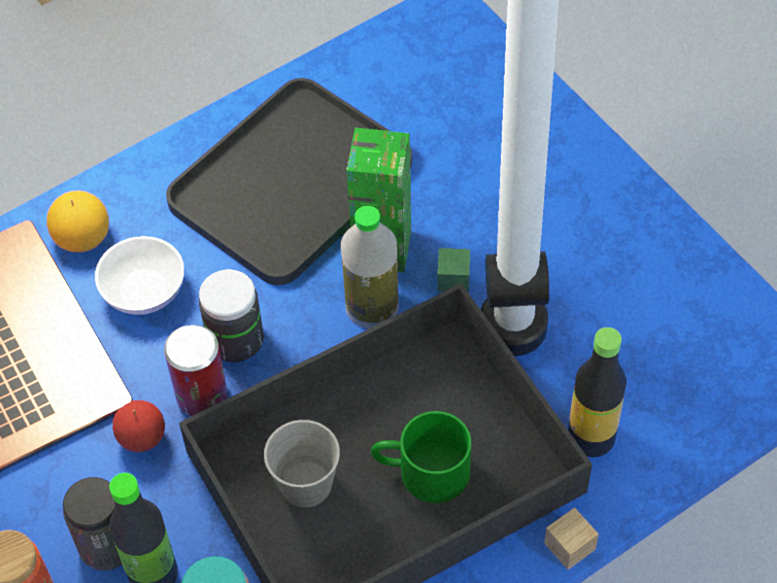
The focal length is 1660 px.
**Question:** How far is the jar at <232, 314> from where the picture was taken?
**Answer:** About 205cm.

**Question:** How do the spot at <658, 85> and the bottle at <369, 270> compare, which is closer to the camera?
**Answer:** Looks like the bottle at <369, 270>.

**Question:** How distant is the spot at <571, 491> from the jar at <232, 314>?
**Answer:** Around 47cm.

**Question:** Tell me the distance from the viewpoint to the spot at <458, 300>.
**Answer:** Estimated at 213cm.

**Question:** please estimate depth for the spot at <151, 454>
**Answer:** Looks like 207cm.

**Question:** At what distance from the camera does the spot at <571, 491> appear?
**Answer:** Its depth is about 199cm.

